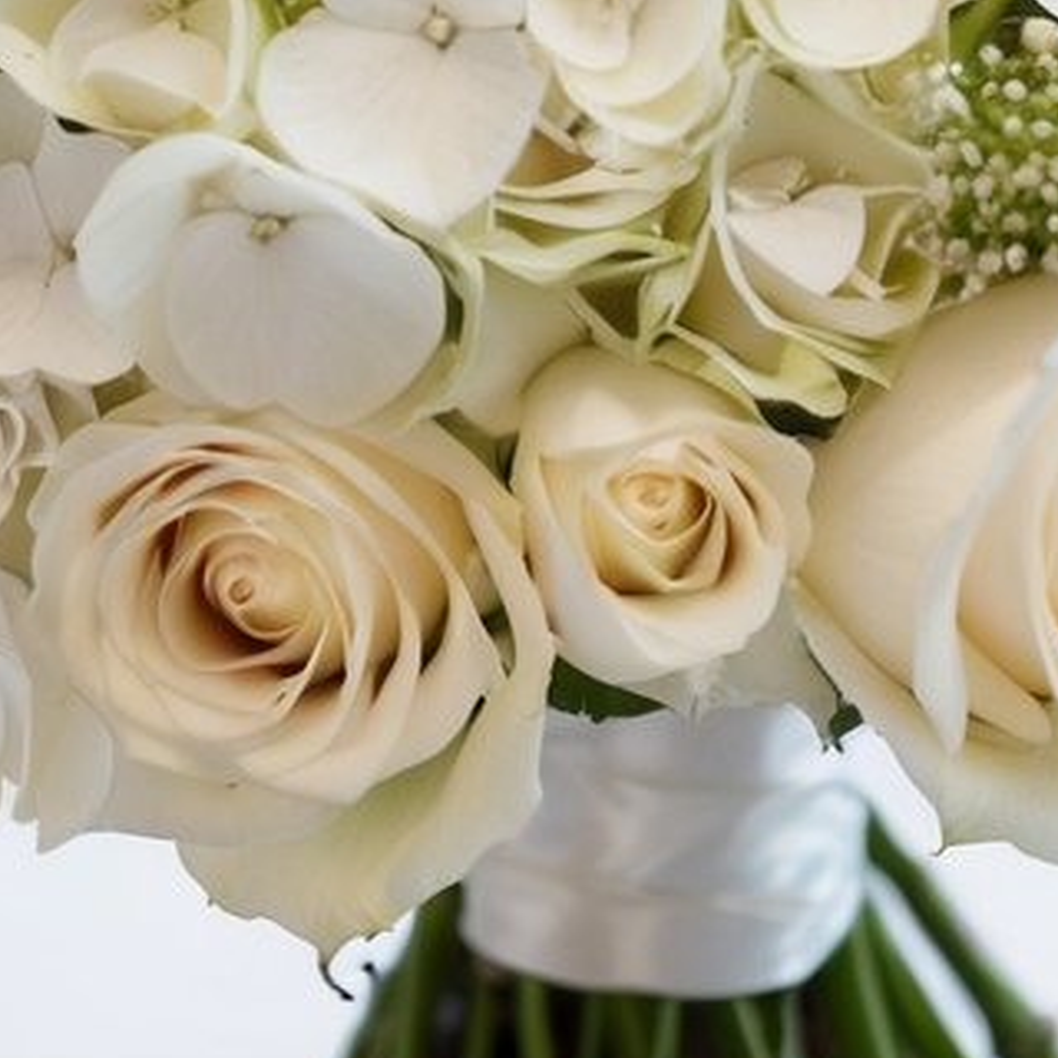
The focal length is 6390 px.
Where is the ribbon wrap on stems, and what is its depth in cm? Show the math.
Location: (679, 857)
Opposite edges: (464, 900), (864, 818)
Apparent size = √((864 - 464)² + (900 - 818)²) = 408 px
True size ≈ 4.9 cm
Depth = focal length · true size / apparent size = 6390 · 4.9 / 408 = 76.7 cm
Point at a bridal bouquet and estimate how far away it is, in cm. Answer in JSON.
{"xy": [623, 94], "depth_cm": 67.0}
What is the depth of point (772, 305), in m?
0.685
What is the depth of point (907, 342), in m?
0.690
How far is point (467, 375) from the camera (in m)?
0.679
